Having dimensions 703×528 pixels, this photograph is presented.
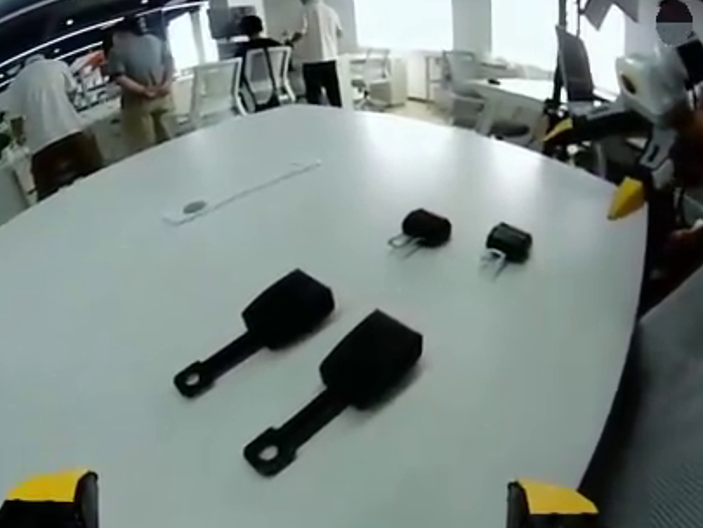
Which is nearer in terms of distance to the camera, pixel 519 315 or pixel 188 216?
pixel 519 315

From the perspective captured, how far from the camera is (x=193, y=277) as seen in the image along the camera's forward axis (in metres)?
0.40

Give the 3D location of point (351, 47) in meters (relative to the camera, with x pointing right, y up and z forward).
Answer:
(0.099, 3.047, 4.556)

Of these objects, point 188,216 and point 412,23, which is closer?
point 188,216

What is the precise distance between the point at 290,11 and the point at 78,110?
11.325 ft

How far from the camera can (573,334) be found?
316mm

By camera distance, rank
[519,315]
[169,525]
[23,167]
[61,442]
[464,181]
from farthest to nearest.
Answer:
1. [23,167]
2. [464,181]
3. [519,315]
4. [61,442]
5. [169,525]

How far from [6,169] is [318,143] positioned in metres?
2.95

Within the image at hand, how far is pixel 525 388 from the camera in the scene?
27.0 centimetres

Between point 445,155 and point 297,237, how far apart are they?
41.2cm

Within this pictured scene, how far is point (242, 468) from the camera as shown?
0.716ft

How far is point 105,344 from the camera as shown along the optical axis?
1.023 ft

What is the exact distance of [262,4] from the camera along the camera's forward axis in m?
4.83

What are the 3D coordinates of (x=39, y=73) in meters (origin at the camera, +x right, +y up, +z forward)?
(-2.157, 1.505, 1.683)

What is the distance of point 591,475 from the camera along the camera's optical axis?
0.20 metres

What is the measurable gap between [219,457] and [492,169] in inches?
25.86

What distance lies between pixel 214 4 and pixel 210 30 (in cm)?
48.2

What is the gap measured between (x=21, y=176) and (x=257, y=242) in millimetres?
3083

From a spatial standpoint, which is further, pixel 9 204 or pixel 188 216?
pixel 9 204

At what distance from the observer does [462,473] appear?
0.21 meters

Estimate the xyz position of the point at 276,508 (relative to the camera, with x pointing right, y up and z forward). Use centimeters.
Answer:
(-4.4, -15.6, 19.6)

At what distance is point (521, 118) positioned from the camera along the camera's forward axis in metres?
2.25

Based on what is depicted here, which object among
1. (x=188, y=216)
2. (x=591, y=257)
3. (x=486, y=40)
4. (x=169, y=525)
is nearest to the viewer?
(x=169, y=525)
